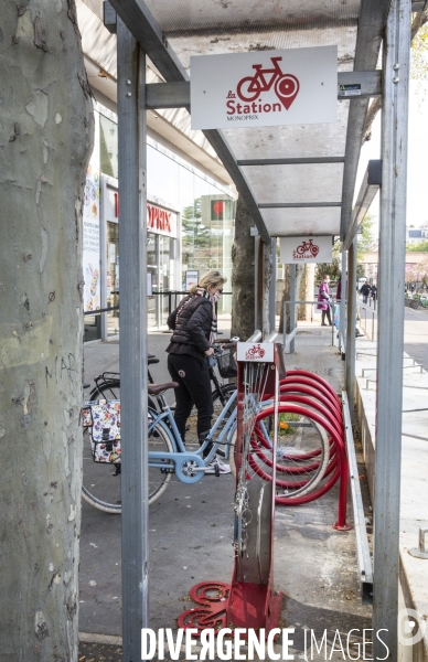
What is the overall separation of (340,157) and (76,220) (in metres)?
3.33

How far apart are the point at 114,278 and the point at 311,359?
7.92 meters

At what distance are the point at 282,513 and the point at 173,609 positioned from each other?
5.15ft

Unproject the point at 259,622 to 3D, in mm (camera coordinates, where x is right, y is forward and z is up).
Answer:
(220, 3287, -1404)

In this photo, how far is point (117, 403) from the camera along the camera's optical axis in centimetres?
471

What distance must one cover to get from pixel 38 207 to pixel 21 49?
1.30 ft

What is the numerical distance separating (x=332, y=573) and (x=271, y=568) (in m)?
0.66

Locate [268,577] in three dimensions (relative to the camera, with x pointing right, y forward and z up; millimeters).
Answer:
(273, 3418, -1233)

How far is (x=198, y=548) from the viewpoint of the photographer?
14.2 ft

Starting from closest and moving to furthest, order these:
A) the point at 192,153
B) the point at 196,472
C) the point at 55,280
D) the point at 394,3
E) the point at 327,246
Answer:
the point at 55,280, the point at 394,3, the point at 196,472, the point at 327,246, the point at 192,153

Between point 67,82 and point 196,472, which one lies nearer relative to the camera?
point 67,82

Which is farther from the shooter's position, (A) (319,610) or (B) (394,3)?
(A) (319,610)

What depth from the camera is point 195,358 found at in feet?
19.3

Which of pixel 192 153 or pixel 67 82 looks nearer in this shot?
pixel 67 82

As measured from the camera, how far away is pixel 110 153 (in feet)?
55.1

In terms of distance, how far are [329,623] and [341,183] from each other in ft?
11.8

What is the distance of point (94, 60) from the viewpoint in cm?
1315

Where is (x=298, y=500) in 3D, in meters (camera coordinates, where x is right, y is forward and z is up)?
(0.62, 5.02, -1.24)

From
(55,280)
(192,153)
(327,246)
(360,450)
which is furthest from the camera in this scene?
(192,153)

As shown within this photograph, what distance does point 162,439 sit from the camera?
511 centimetres

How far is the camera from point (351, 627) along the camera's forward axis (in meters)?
3.33

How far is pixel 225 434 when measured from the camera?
534cm

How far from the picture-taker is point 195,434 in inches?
284
